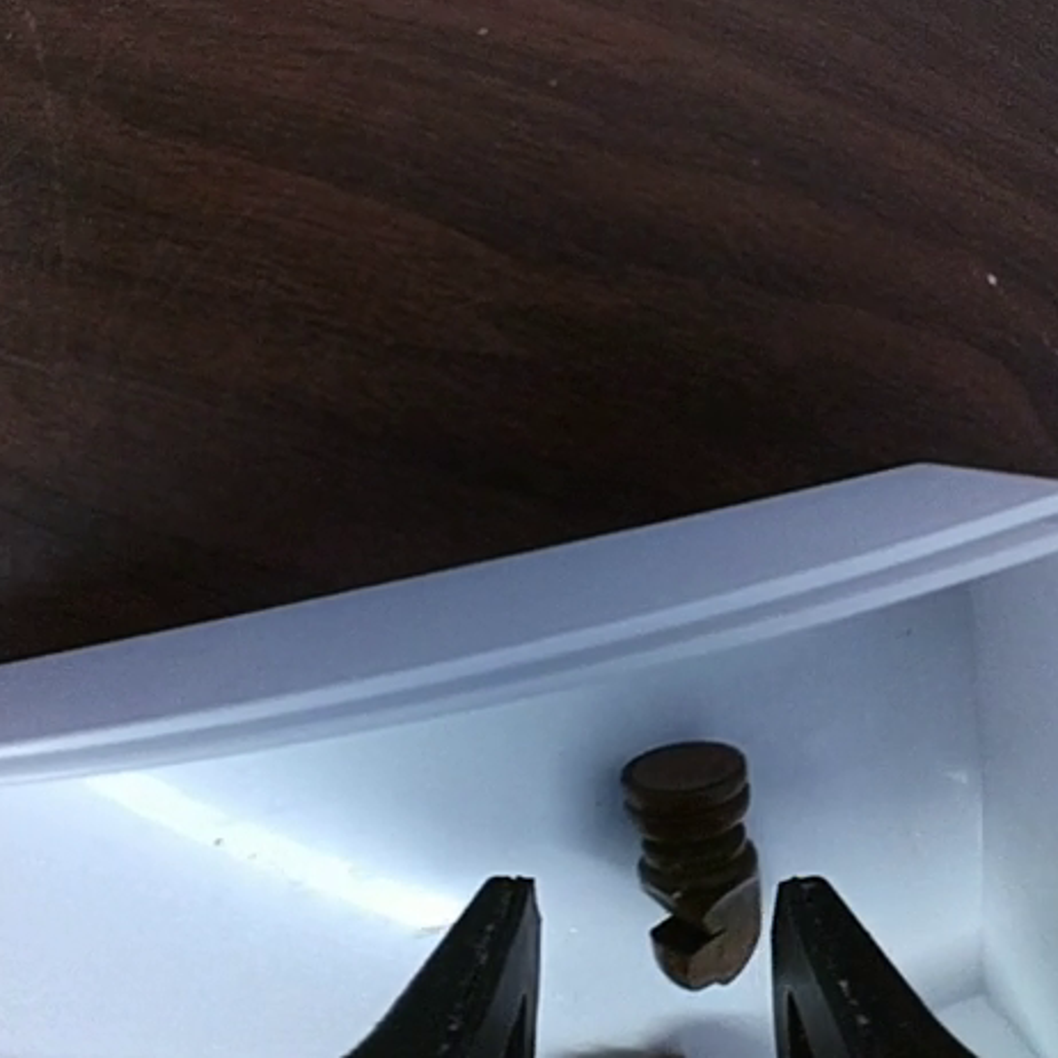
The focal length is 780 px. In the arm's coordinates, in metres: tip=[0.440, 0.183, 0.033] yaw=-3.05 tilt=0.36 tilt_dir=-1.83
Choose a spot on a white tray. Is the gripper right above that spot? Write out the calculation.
White tray: pixel (191, 841)
Going straight down, the gripper lands at: (650, 896)
Gap right in the picture: about -0.070 m
Gap up in the picture: about 0.003 m
Picture right, in the arm's axes = (cos(yaw), sin(yaw)) = (cos(-3.05), sin(-3.05)) = (-0.996, -0.091)
Picture up, in the arm's axes = (-sin(yaw), cos(yaw)) = (0.091, -0.996)
Move = gap right * picture right + gap up * picture up = -0.070 * (-0.996, -0.091) + 0.003 * (0.091, -0.996) = (0.070, 0.003) m
Target = tip + move = (0.440, 0.183) + (0.070, 0.003) = (0.510, 0.186) m
Distance to move = sqrt(0.070^2 + 0.003^2) = 0.070 m
Lined up (within 0.02 m)? 0.070 >= 0.02, so no
